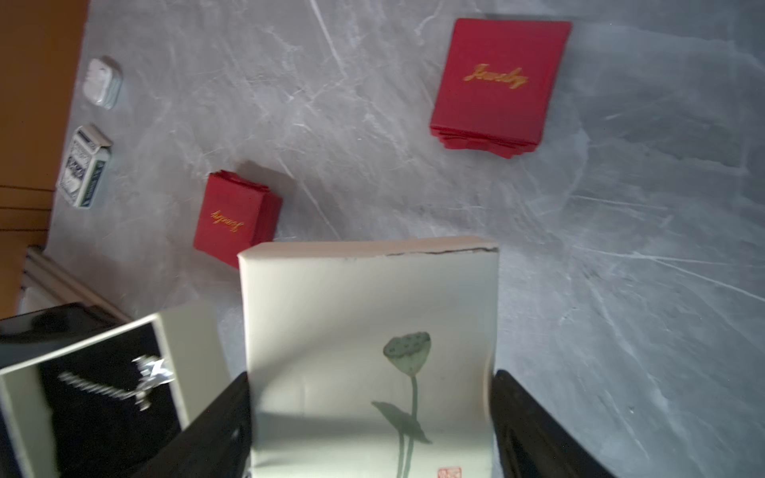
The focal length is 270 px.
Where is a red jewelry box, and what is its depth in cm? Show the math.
Position in the image: (240, 204)
Edge pixels: (227, 263), (247, 180)
Size in the image = sqrt((247 - 227)^2 + (263 - 180)^2) = 85 px
Physical size: about 8.9 cm
Depth = focal length * physical size / size in the image = 270 * 8.9 / 85 = 28.3 cm
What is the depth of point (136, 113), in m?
0.399
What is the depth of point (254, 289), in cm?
8.6
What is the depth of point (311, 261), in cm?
8.6
